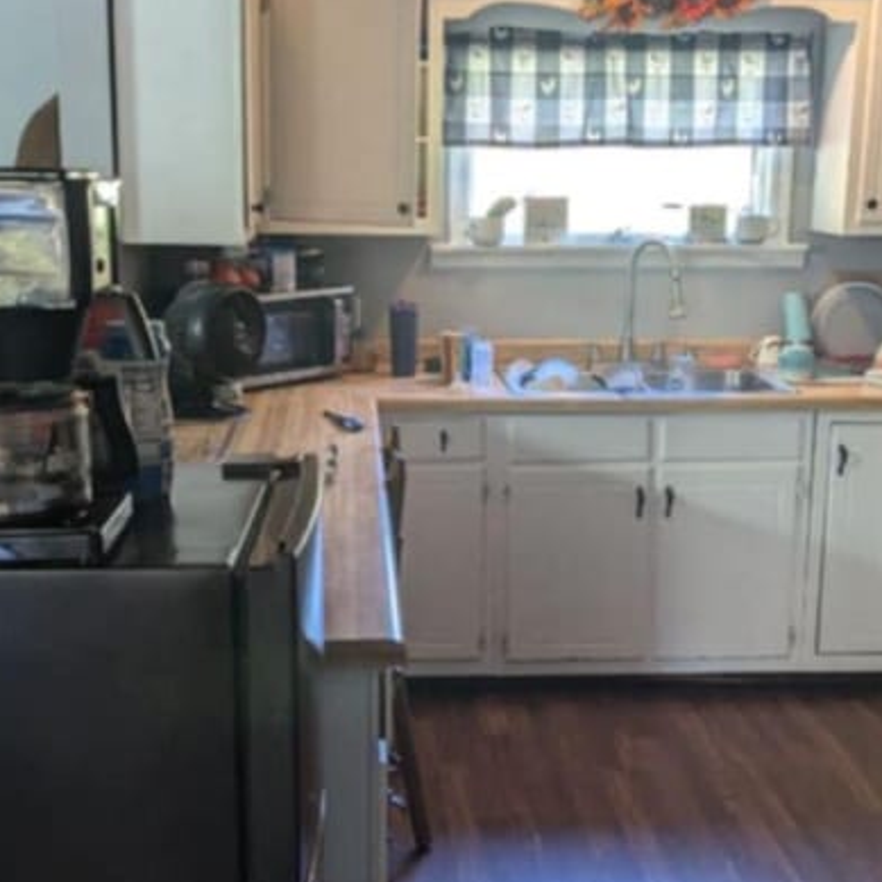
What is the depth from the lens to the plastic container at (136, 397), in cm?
146.2
